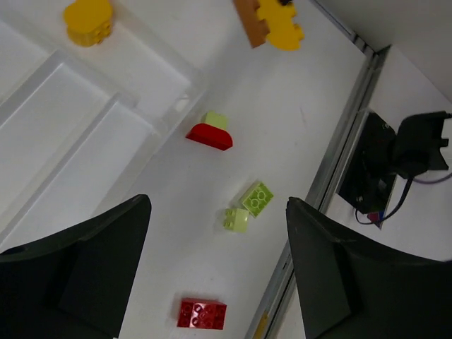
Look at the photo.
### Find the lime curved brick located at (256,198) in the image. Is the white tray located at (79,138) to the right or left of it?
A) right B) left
B

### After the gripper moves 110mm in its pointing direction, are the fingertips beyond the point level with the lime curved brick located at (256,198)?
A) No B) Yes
A

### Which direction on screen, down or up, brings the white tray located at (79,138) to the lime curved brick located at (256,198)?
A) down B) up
A

